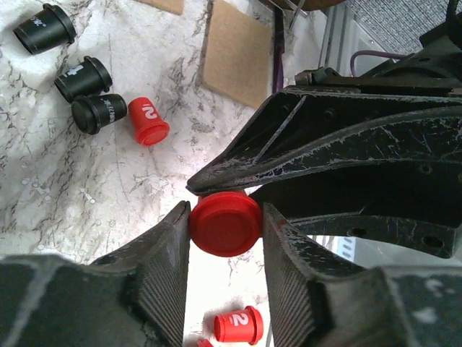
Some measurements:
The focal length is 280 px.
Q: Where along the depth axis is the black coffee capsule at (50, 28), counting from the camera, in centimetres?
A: Approximately 25.3 centimetres.
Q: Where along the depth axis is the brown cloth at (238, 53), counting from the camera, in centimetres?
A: Approximately 39.7 centimetres.
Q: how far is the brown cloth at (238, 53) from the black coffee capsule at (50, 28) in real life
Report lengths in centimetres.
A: Approximately 22.9 centimetres.
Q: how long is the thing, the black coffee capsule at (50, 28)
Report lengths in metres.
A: Approximately 0.047 metres.
